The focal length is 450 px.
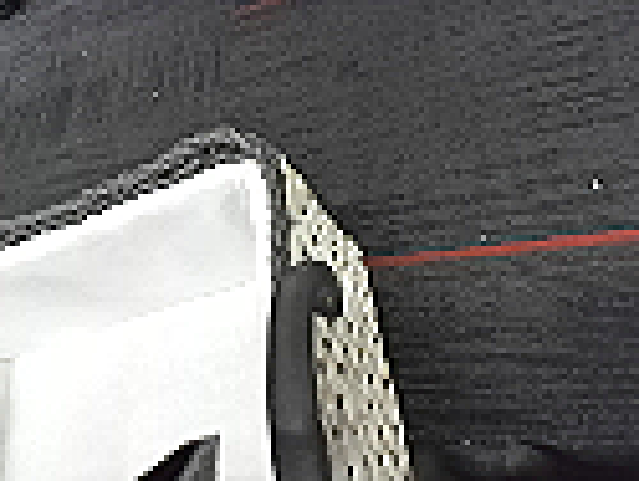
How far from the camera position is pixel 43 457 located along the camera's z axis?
382mm

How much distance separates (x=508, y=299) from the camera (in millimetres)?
312

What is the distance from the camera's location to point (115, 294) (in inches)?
13.11

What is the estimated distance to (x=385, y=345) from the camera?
33.0cm

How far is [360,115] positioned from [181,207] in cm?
22.6

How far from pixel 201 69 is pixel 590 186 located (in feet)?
1.340

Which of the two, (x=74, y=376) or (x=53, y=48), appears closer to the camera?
(x=74, y=376)

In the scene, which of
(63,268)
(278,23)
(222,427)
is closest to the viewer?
(63,268)

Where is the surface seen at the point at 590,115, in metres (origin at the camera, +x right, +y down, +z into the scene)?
(0.196, -0.091, 0.334)

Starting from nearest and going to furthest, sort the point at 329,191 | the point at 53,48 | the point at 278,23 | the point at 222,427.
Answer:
the point at 222,427
the point at 329,191
the point at 278,23
the point at 53,48

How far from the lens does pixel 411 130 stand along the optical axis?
1.256ft

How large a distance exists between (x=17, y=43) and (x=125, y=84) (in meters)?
0.307

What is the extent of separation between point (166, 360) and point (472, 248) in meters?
0.263

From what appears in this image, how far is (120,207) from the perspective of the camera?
0.240m

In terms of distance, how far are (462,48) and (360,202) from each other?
0.525 ft

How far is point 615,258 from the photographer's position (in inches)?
11.70

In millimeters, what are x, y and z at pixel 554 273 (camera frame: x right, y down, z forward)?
(157, 22, 307)

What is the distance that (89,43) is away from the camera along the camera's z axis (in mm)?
616

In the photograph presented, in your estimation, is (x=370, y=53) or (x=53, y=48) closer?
(x=370, y=53)

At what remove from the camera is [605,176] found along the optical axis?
0.316 metres

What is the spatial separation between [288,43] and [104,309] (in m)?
0.322

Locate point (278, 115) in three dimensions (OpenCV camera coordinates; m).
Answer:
(-0.041, -0.124, 0.442)

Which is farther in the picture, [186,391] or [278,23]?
[278,23]
